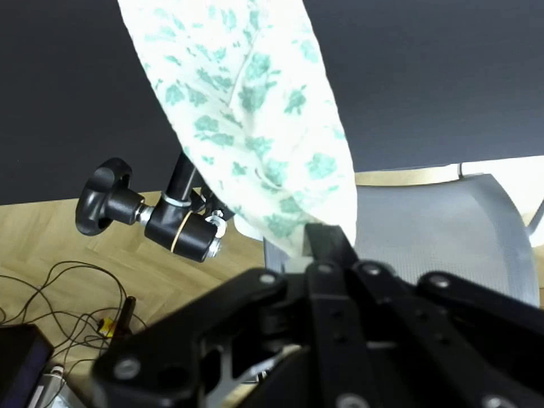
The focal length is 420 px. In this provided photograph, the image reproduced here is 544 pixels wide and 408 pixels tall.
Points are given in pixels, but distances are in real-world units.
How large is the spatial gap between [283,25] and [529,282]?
0.724m

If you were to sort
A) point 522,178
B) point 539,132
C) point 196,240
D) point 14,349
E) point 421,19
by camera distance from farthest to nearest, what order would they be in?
point 14,349 > point 522,178 > point 539,132 > point 421,19 > point 196,240

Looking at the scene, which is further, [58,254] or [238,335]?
[58,254]

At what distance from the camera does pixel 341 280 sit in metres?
0.123

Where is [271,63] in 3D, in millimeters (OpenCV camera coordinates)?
(0, -66, 196)

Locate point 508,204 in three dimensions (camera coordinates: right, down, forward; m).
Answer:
(0.448, 0.001, 0.816)

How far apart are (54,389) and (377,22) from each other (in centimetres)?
249.4

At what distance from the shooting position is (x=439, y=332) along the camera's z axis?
0.308 ft

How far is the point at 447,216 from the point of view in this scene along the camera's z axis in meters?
0.803

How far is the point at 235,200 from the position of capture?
0.585 feet

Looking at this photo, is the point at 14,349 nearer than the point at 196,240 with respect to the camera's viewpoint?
No

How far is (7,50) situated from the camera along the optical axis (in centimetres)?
48.1

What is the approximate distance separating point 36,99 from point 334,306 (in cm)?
55.0

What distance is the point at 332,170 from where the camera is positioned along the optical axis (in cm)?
18.1

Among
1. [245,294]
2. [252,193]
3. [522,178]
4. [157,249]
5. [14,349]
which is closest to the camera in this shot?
[245,294]

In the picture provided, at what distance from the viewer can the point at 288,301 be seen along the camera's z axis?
0.122m

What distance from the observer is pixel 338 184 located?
7.06 inches

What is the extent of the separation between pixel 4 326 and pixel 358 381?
2.599 metres

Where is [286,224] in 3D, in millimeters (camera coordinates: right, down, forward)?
(6, 9, 173)

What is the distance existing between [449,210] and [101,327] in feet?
6.112

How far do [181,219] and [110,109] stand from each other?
0.850 feet

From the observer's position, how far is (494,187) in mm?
844
